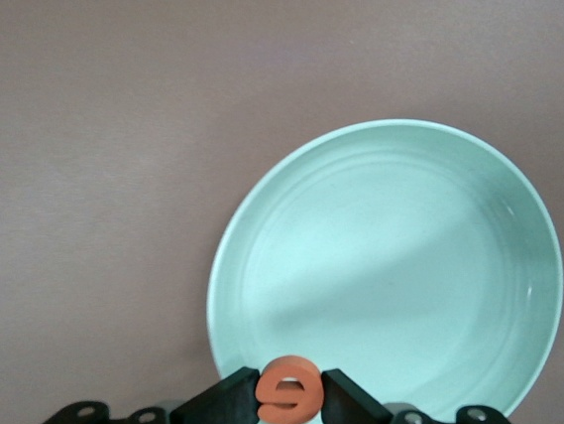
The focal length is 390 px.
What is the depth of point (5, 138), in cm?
19.4
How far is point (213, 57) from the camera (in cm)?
20.2
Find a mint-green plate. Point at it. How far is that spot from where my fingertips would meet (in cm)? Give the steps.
Where the fingertips would meet: pixel (294, 379), depth ≈ 16.4 cm
Mint-green plate: pixel (396, 288), depth ≈ 22.8 cm
Ahead = object depth - fingertip depth = 22.8 - 16.4 = 6.4 cm
Right of the fingertips ≈ 5.7 cm
Down from the fingertips ≈ -3.1 cm
Distance = √(ahead² + right² + down²) = √(6.4² + 5.7² + (-3.1)²) = 9.1 cm
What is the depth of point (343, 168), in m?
0.209
